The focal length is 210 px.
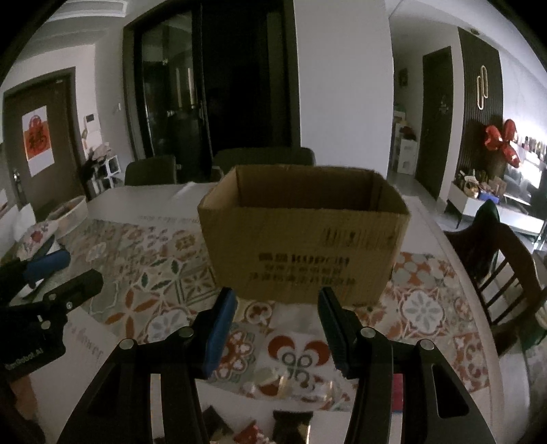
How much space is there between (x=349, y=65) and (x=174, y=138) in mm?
1465

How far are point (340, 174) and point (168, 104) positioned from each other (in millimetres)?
1769

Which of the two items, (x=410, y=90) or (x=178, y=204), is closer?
(x=178, y=204)

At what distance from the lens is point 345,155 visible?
48.51 inches

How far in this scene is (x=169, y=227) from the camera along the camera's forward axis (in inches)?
18.72

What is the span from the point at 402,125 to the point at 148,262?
3837mm

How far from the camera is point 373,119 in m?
1.050

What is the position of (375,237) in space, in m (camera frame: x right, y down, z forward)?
(0.100, 0.003, 0.197)

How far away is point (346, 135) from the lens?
45.46 inches

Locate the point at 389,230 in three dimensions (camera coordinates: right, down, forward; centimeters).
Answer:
(11.3, -0.5, 18.9)

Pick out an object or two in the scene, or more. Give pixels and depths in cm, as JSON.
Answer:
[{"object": "open-topped brown cardboard box", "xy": [304, 239], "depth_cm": 21.2}]

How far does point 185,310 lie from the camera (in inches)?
10.90

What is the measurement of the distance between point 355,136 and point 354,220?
1.202m

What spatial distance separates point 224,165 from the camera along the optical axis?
2.280 feet

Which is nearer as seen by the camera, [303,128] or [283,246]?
[283,246]

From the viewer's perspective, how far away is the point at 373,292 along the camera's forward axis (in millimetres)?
247

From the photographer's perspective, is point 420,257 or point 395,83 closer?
point 420,257

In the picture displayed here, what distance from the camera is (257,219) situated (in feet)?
0.674
